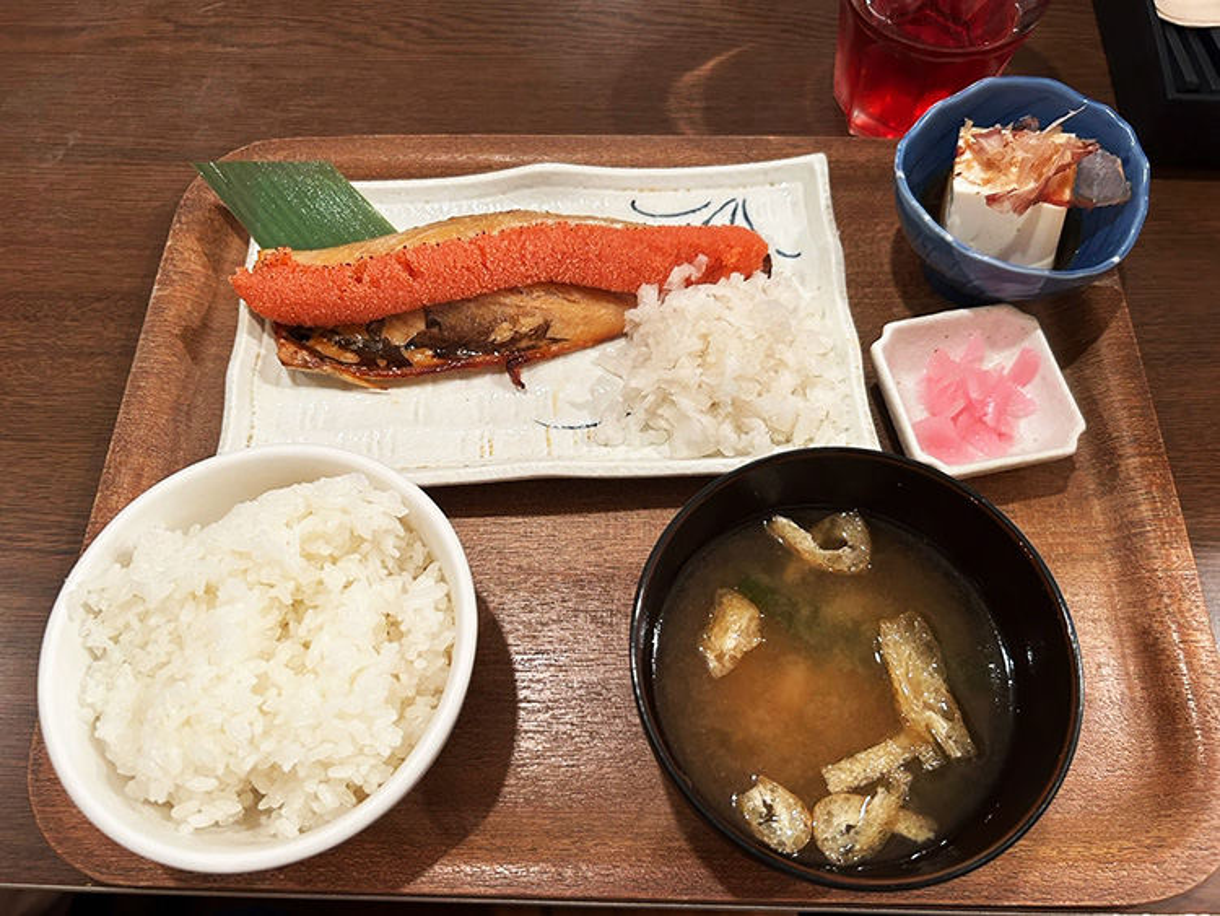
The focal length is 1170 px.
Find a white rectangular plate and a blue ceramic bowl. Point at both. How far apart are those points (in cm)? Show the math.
White rectangular plate: at (565, 383), depth ≈ 43.5 cm
Blue ceramic bowl: at (1009, 109), depth ≈ 43.6 cm
Offset in the image plane ≈ 19.4 cm
Depth offset = 43.6 − 43.5 = 0.1 cm
Distance = √(offset in the image plane² + depth offset²) = √(19.4² + 0.1²) = 19.4 cm
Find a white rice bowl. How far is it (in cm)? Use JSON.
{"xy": [257, 658], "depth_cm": 33.1}
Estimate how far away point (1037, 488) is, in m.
0.41
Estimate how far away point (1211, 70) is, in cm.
46.4
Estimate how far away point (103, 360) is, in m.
0.44
